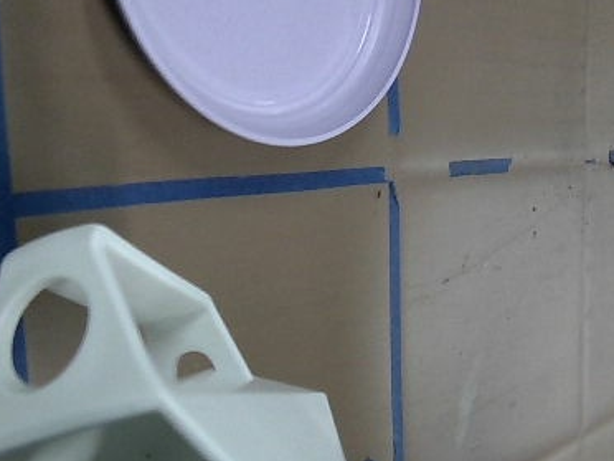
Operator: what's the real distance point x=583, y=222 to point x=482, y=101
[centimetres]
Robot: My estimate is 17.3cm.
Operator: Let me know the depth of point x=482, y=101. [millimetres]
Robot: It's roughly 522mm from the lens.
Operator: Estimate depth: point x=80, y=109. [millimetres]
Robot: That's 322mm.
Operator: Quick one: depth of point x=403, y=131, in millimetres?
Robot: Roughly 468mm.
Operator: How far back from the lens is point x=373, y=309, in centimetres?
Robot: Around 45.9cm.
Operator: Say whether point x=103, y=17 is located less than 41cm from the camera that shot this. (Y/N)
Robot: Y
